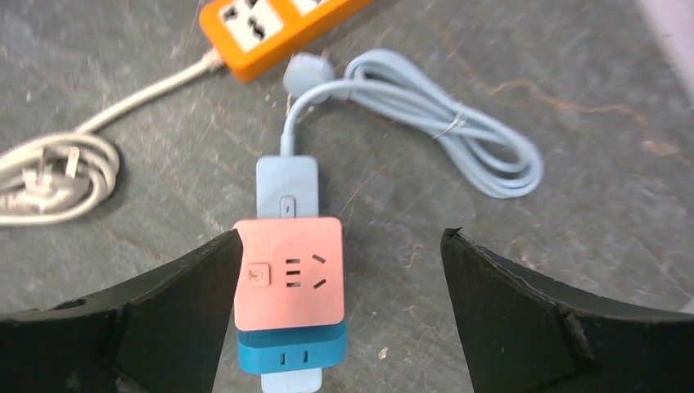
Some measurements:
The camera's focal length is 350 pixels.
Nearer to camera: the surface at column 411, row 329, or the surface at column 589, row 345?
surface at column 589, row 345
How much distance separates the camera from the surface at column 96, row 219 (meters)? Digits only.
0.261
is the camera less than 0.1 m away from the surface at column 468, row 17
Nope
